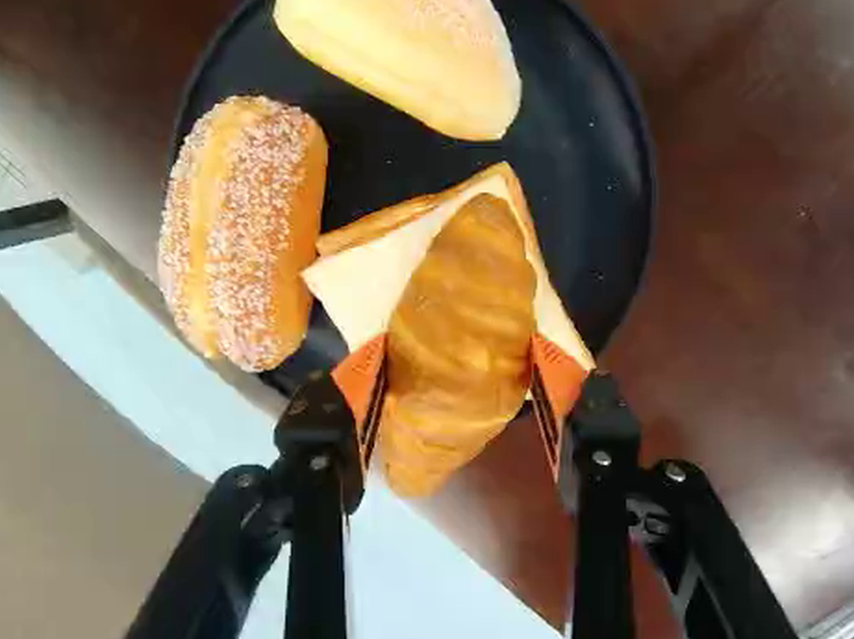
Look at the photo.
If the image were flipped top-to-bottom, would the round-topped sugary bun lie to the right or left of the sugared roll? right
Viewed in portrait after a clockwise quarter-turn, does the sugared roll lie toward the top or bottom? top
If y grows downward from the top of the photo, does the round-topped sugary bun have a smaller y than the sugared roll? yes
